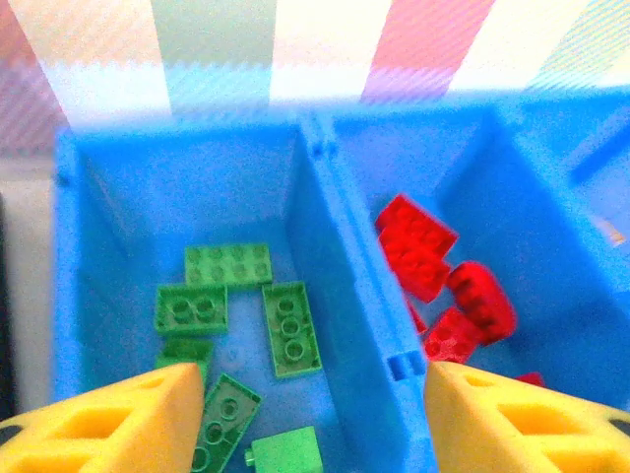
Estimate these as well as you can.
Distance of the green legos at pixel (289, 329) from the lens? Answer in inches. Digits only.
11.0

Distance of the spot at pixel (552, 384) from the lens? Answer in inches. Digits only.
10.6

Distance of the spot at pixel (577, 250) from the lens? Answer in inches. Digits only.
9.4

Distance of the spot at pixel (151, 382) from the lens? Answer in inches. Digits only.
3.1

Distance of the spot at pixel (454, 359) from the lens? Answer in inches. Digits only.
11.0

